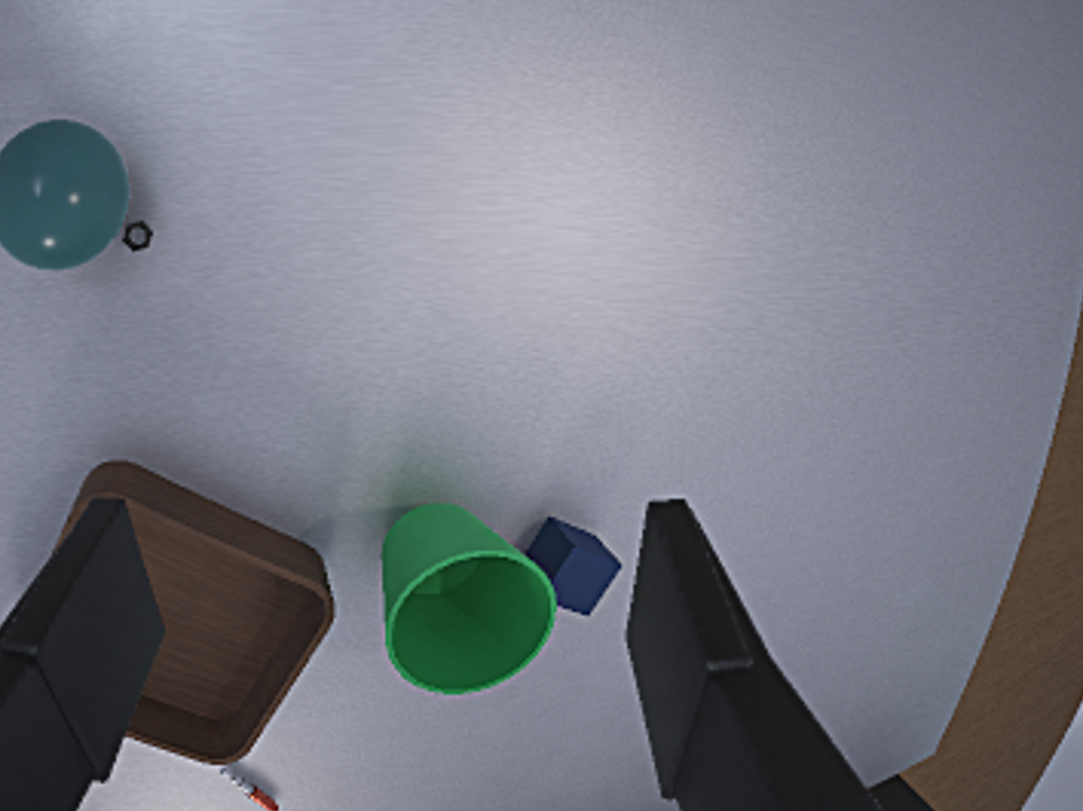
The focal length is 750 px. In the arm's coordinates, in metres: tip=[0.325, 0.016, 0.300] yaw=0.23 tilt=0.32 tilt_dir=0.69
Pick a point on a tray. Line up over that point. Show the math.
Tray: at (215, 613)
Spot straight below the gripper: (272, 247)
Offset right in the picture ≈ -0.054 m
Offset up in the picture ≈ -0.204 m
Picture right, in the arm's axes = (cos(yaw), sin(yaw)) = (cos(0.23), sin(0.23)) = (0.974, 0.228)
Picture up, in the arm's axes = (-sin(yaw), cos(yaw)) = (-0.228, 0.974)
Move = offset right · picture right + offset up · picture up = -0.054 · (0.974, 0.228) + (-0.204) · (-0.228, 0.974) = (-0.006, -0.211) m
Target = tip + move = (0.325, 0.016) + (-0.006, -0.211) = (0.319, -0.195) m
Length of the move = √((-0.006)² + (-0.211)²) = 0.211 m
Lined up before moving (within 0.02 m)? 0.211 ≥ 0.02, so no
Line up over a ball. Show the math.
Ball: at (56, 194)
Spot straight below the gripper: (272, 247)
Offset right in the picture ≈ -0.089 m
Offset up in the picture ≈ 0.039 m
Picture right, in the arm's axes = (cos(yaw), sin(yaw)) = (cos(0.23), sin(0.23)) = (0.974, 0.228)
Picture up, in the arm's axes = (-sin(yaw), cos(yaw)) = (-0.228, 0.974)
Move = offset right · picture right + offset up · picture up = -0.089 · (0.974, 0.228) + 0.039 · (-0.228, 0.974) = (-0.096, 0.018) m
Target = tip + move = (0.325, 0.016) + (-0.096, 0.018) = (0.229, 0.034) m
Length of the move = √((-0.096)² + 0.018²) = 0.098 m
Lined up before moving (within 0.02 m)? 0.098 ≥ 0.02, so no
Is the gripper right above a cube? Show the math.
Cube: at (573, 564)
Spot straight below the gripper: (272, 247)
Offset right in the picture ≈ 0.151 m
Offset up in the picture ≈ -0.182 m
Picture right, in the arm's axes = (cos(yaw), sin(yaw)) = (cos(0.23), sin(0.23)) = (0.974, 0.228)
Picture up, in the arm's axes = (-sin(yaw), cos(yaw)) = (-0.228, 0.974)
Move = offset right · picture right + offset up · picture up = 0.151 · (0.974, 0.228) + (-0.182) · (-0.228, 0.974) = (0.189, -0.143) m
Target = tip + move = (0.325, 0.016) + (0.189, -0.143) = (0.514, -0.127) m
Length of the move = √(0.189² + (-0.143)²) = 0.237 m
Lined up (within 0.02 m)? 0.237 ≥ 0.02, so no
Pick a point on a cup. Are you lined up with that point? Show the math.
Cup: at (460, 604)
Spot straight below the gripper: (272, 247)
Offset right in the picture ≈ 0.089 m
Offset up in the picture ≈ -0.211 m
Picture right, in the arm's axes = (cos(yaw), sin(yaw)) = (cos(0.23), sin(0.23)) = (0.974, 0.228)
Picture up, in the arm's axes = (-sin(yaw), cos(yaw)) = (-0.228, 0.974)
Move = offset right · picture right + offset up · picture up = 0.089 · (0.974, 0.228) + (-0.211) · (-0.228, 0.974) = (0.135, -0.185) m
Target = tip + move = (0.325, 0.016) + (0.135, -0.185) = (0.460, -0.169) m
Length of the move = √(0.135² + (-0.185)²) = 0.229 m
Lined up (within 0.02 m)? 0.229 ≥ 0.02, so no
